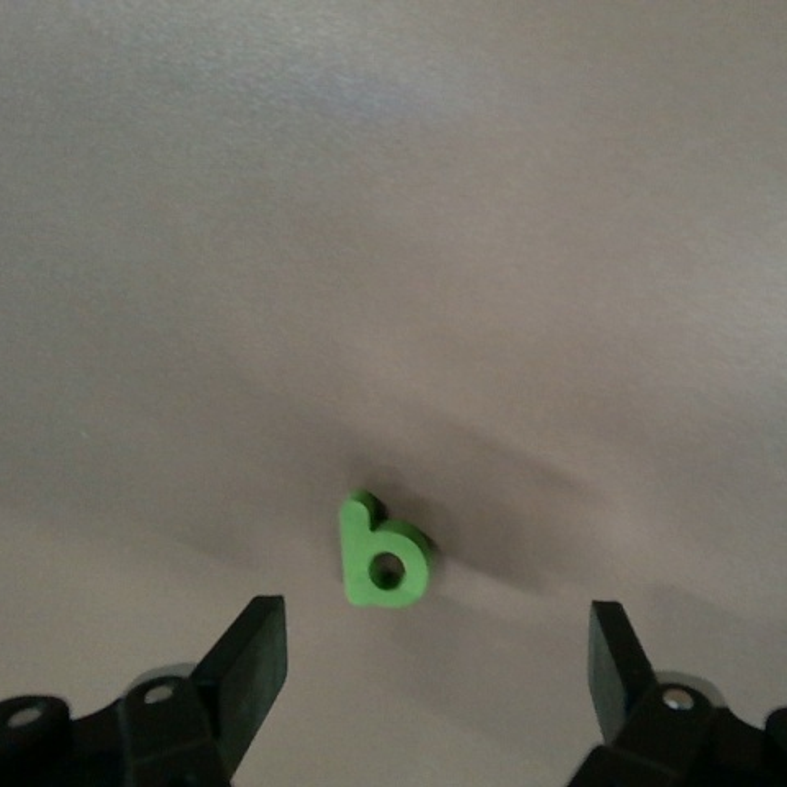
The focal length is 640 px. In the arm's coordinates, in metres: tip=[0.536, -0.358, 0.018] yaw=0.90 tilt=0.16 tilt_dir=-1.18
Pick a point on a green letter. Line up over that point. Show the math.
Green letter: pixel (381, 554)
Going straight down, the gripper lands at: (448, 595)
Offset right in the picture ≈ -0.018 m
Offset up in the picture ≈ 0.015 m
Picture right, in the arm's axes = (cos(yaw), sin(yaw)) = (cos(0.90), sin(0.90)) = (0.622, 0.783)
Picture up, in the arm's axes = (-sin(yaw), cos(yaw)) = (-0.783, 0.622)
Move = offset right × picture right + offset up × picture up = -0.018 × (0.622, 0.783) + 0.015 × (-0.783, 0.622) = (-0.023, -0.005) m
Target = tip + move = (0.536, -0.358) + (-0.023, -0.005) = (0.513, -0.363) m
Distance to move = √((-0.023)² + (-0.005)²) = 0.024 m
Lined up before the move (within 0.02 m)? 0.024 ≥ 0.02, so no
